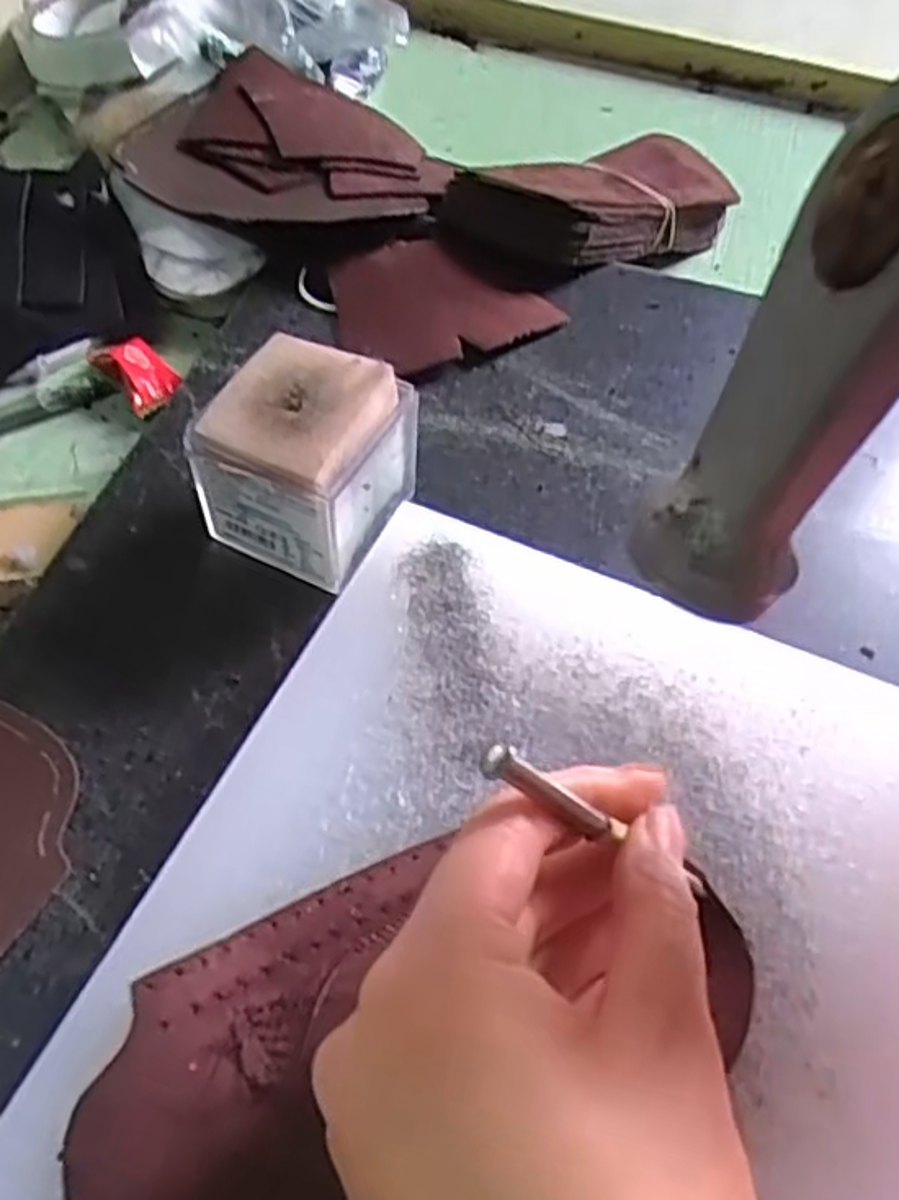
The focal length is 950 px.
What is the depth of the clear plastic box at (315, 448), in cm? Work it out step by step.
Edges: (379, 361), (237, 552)
Physical size ≈ 8.0 cm
Size in the image = √((379 − 237)² + (552 − 361)²) = 238 px
Distance from the camera = focal length × physical size ÷ size in the image = 950 × 8.0 ÷ 238 = 31.9 cm
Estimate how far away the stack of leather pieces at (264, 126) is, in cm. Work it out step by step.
Edges: (188, 95), (425, 215)
Physical size ≈ 12.8 cm
Size in the image = √((425 − 188)² + (215 − 95)²) = 266 px
Distance from the camera = focal length × physical size ÷ size in the image = 950 × 12.8 ÷ 266 = 45.7 cm
